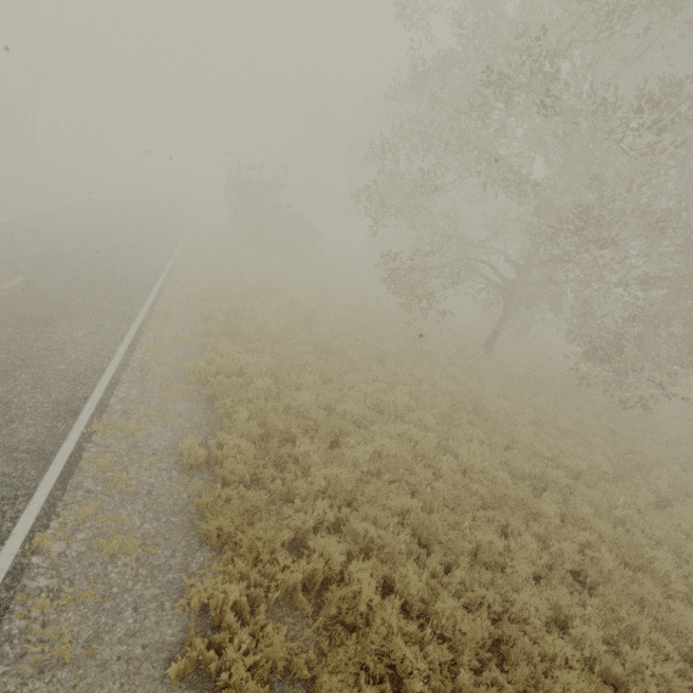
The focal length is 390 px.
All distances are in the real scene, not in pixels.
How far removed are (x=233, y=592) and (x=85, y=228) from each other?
70.4 feet

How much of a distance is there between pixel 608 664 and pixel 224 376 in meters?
9.12

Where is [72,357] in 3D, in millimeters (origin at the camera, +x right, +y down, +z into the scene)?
(-6455, 271, 9279)

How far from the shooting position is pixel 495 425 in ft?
41.0

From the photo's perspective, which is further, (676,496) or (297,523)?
(676,496)

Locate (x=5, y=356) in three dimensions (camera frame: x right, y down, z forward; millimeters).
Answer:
(-7405, 224, 8575)

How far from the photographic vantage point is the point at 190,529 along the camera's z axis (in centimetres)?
609

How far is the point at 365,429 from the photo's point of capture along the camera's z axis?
1030 centimetres

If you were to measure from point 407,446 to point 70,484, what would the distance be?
674 centimetres

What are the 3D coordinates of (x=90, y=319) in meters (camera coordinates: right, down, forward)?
(-7.30, -0.75, 11.27)

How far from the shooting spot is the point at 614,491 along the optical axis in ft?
33.3

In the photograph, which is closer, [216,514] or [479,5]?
[216,514]

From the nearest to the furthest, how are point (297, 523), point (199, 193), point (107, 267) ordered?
point (297, 523) < point (107, 267) < point (199, 193)

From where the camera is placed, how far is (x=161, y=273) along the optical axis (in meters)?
17.1

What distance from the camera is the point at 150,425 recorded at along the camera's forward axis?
8083mm

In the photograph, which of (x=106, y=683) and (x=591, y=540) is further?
(x=591, y=540)

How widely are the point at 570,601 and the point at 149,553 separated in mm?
6822

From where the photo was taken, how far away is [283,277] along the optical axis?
22.8m

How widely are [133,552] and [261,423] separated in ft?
12.1

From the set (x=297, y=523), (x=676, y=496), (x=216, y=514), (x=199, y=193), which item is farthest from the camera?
(x=199, y=193)

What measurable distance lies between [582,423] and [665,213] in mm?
7716

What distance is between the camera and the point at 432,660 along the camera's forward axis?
516 centimetres
